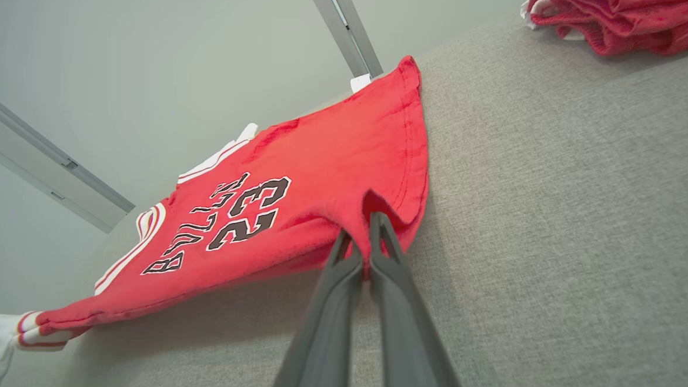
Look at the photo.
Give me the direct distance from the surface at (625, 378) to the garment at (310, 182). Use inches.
8.7 inches
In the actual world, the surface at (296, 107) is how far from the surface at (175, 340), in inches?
25.1 inches
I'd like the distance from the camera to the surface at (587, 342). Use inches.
4.4 inches
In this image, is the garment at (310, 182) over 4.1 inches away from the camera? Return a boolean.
True
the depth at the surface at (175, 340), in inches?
9.4 inches
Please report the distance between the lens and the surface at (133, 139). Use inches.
33.7 inches
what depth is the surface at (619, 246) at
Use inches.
4.9 inches
